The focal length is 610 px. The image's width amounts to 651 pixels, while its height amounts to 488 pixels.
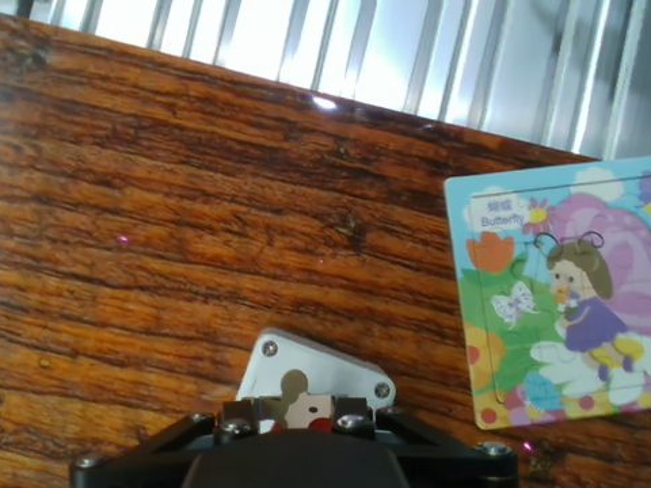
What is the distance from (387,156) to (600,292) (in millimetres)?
149

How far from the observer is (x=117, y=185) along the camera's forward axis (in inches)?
14.05

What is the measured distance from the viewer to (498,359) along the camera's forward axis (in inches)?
14.41

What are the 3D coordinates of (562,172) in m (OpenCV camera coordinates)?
(0.141, -0.043, 0.372)

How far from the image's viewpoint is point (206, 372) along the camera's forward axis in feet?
1.17

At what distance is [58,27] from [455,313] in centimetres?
29.0

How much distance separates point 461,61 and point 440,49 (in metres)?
0.01

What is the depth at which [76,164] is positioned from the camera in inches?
14.00

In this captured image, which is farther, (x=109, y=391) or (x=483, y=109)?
(x=483, y=109)

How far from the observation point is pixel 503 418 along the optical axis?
36.6cm

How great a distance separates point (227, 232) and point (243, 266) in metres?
0.02

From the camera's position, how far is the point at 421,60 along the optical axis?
1.228 feet

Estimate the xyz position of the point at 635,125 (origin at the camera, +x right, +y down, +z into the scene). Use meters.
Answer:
(0.189, -0.073, 0.382)

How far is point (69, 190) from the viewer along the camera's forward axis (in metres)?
0.35

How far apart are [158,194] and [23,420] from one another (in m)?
0.15

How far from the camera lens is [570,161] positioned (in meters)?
0.38

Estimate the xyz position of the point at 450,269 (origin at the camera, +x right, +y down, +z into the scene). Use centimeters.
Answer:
(7.5, 1.5, 37.0)

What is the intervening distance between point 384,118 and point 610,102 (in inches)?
5.50

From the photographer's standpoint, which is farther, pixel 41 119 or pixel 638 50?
pixel 638 50

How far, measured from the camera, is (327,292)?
364 millimetres
